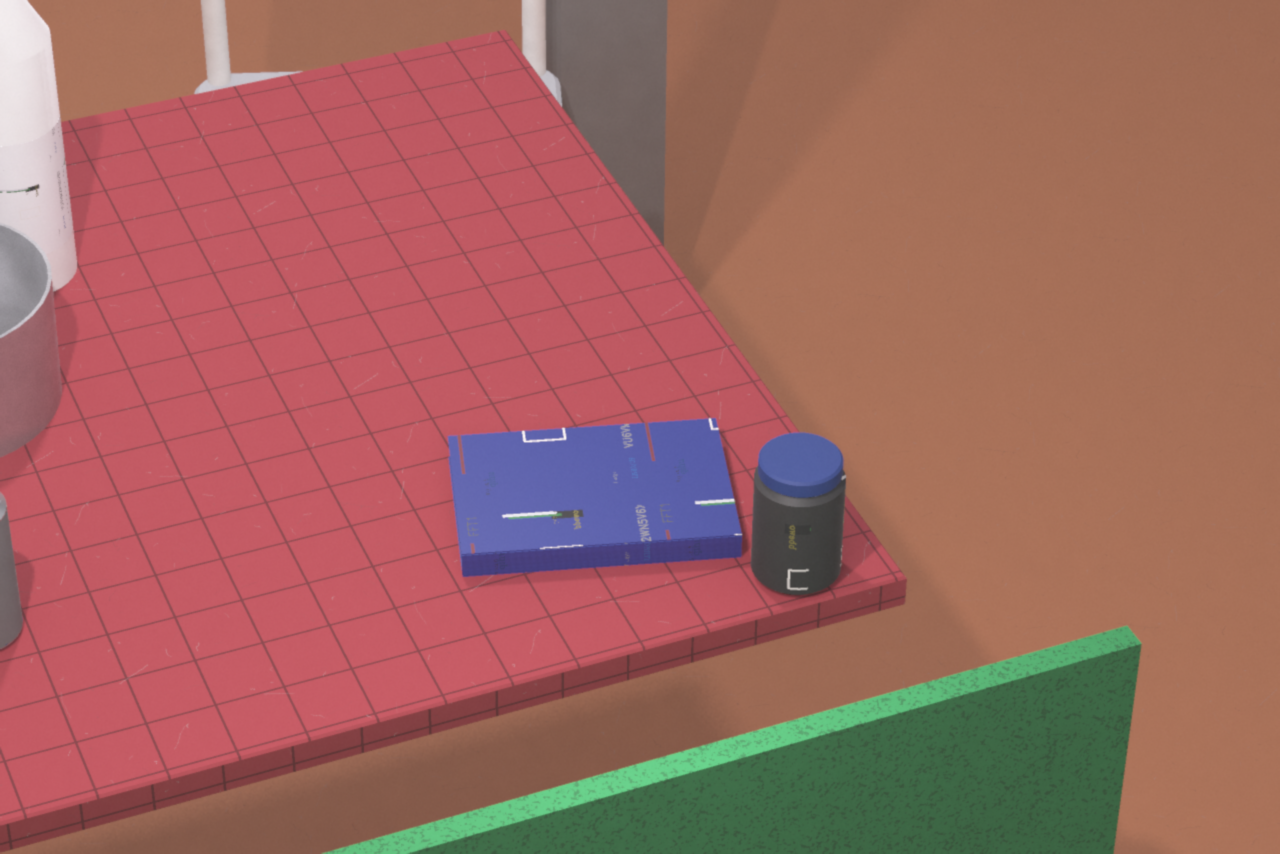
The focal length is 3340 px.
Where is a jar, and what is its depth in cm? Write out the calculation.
Pixel: (798, 514)
Opposite edges: (795, 594), (801, 433)
Apparent size = √((801 − 795)² + (594 − 433)²) = 161 px
Physical size ≈ 12.4 cm
Distance from the camera = focal length × physical size / apparent size = 3340 × 12.4 / 161 = 257.2 cm
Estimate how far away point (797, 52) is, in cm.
496.3
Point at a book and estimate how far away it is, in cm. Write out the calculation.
Pixel: (592, 497)
Opposite edges: (454, 506), (730, 487)
Apparent size = √((730 − 454)² + (506 − 487)²) = 277 px
Physical size ≈ 21.7 cm
Distance from the camera = focal length × physical size / apparent size = 3340 × 21.7 / 277 = 261.7 cm
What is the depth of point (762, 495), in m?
2.513
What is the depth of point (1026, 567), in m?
4.038
